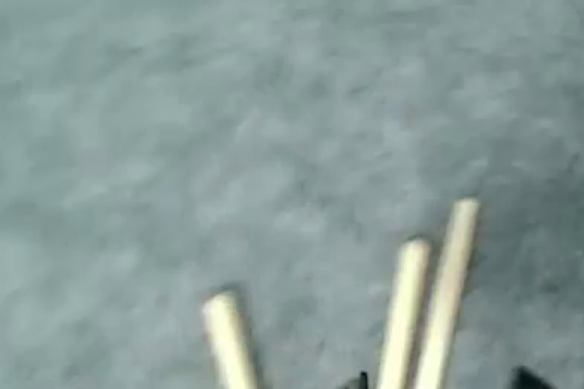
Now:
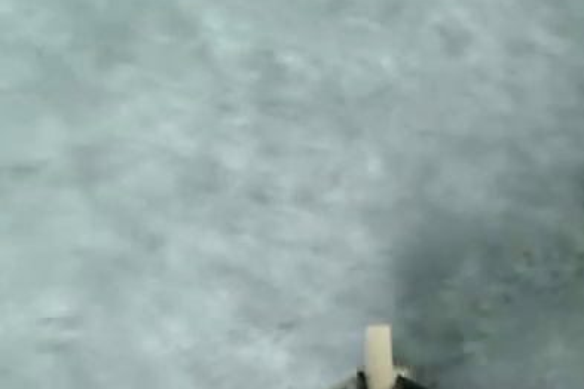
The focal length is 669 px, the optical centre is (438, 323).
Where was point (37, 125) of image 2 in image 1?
[84, 3]
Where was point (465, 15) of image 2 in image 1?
out of view
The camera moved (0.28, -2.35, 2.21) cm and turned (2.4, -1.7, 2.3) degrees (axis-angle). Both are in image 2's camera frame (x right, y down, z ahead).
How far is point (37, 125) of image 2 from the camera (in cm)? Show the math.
Same point in image 1: (84, 3)
Lens distortion: small
Corrected for the turn = (84, 3) rotated by (-2.4, 1.7, -2.3) degrees = (104, 55)
Shift in y = 55 - 125 = -70 px
Pixels from centre = 55 - 323 = -268 px
Depth = (focal length * move down - pixels from centre * move ahead) / shift = (669 * (-2.35) - (-268) * 2.21) / (-70) = (-1572.15 - (-592.28)) / (-70) = -979.87 / (-70) = 14.0 cm
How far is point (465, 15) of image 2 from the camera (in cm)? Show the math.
Same point in image 1: out of view, so can't triangulate
Depth by eye ~ 12.9 cm
